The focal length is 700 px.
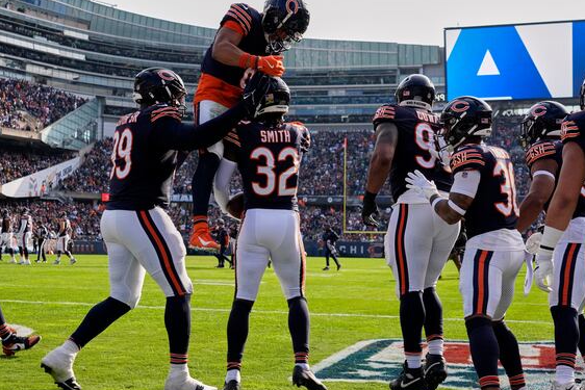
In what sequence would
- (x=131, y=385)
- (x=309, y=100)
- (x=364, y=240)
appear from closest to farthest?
(x=131, y=385), (x=364, y=240), (x=309, y=100)

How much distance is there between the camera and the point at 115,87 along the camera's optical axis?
66.0 meters

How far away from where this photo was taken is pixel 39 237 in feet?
90.7

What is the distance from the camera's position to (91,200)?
52.2 metres

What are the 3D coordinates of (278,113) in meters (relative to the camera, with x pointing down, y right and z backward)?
(-0.63, -0.11, -5.49)

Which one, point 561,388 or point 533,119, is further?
point 533,119

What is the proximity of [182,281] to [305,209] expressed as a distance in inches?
1817

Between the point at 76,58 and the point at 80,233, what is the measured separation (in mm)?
23185

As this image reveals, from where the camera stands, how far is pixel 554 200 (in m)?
4.35

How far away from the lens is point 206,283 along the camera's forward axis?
52.1 ft

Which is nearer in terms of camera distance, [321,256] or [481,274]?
[481,274]

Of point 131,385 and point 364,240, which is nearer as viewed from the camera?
point 131,385

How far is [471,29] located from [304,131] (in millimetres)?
30647

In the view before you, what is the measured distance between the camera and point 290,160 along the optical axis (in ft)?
17.8

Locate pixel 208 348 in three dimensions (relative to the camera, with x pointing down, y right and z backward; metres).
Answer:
(1.57, -0.86, -7.19)

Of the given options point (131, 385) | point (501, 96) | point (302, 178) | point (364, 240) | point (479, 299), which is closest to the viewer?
point (479, 299)

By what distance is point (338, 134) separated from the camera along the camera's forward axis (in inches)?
2353

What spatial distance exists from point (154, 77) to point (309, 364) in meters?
2.84

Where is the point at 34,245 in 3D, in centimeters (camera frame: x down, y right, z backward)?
(264, -1335, -3649)

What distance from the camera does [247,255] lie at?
534 cm

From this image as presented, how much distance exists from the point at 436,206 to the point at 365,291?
9.72 meters

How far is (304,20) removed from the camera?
5446mm

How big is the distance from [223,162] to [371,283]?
38.7ft
